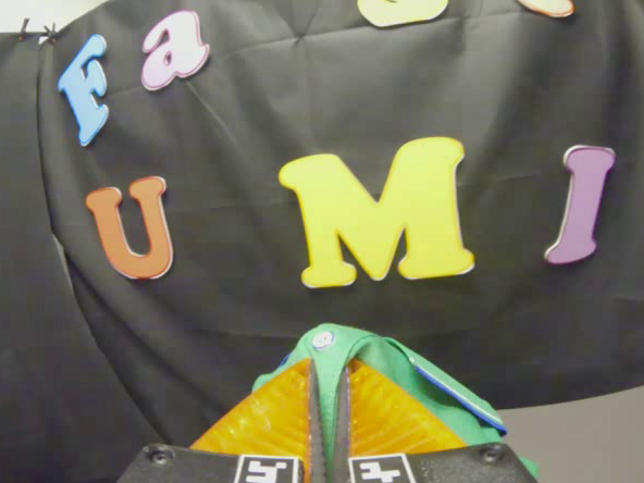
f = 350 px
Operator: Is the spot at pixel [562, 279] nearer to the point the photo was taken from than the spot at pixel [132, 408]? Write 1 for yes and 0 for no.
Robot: 1
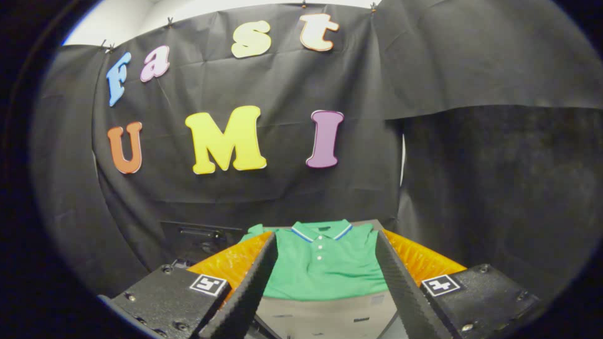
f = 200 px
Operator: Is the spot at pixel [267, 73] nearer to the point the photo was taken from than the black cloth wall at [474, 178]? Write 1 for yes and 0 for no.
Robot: 0
